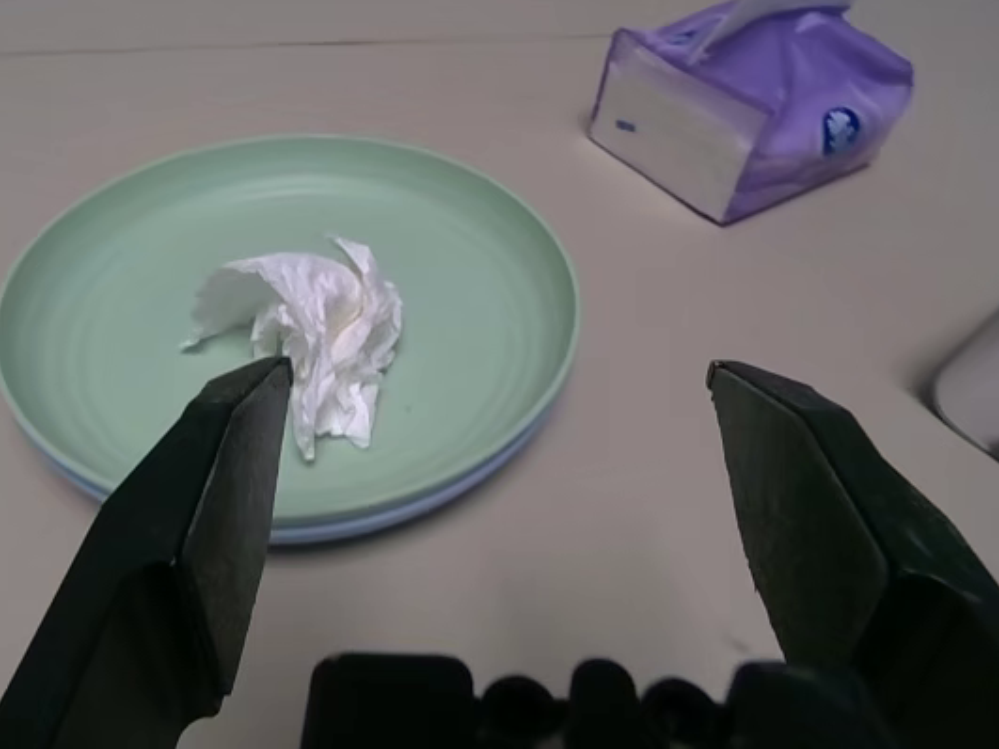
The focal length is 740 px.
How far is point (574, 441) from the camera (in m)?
0.24
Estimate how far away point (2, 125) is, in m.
0.37
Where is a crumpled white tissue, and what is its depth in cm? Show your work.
Position in the image: (311, 328)
Endpoints: (232, 259), (381, 394)
Size in pixels = sqrt((381 - 232)^2 + (394 - 259)^2) = 201 px
Physical size ≈ 5.9 cm
Distance from the camera = focal length * physical size / size in pixels = 740 * 5.9 / 201 = 21.7 cm
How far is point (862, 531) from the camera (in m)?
0.08
